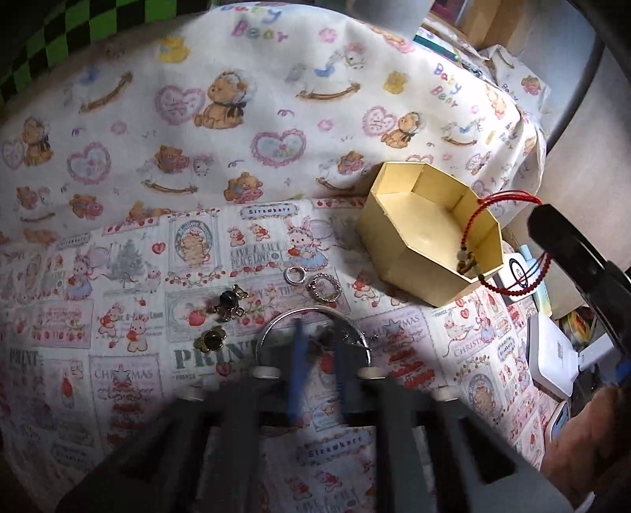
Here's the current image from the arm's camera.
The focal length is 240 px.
What depth does the camera see the jewelry near column 318, row 276 at? Roughly 16.2 cm
Say the depth of the box near column 417, row 210. Roughly 21.4 cm
Could a parallel gripper set to 5.2 cm close around the jewelry near column 318, row 276? Write 1 for yes and 0 for no. 1
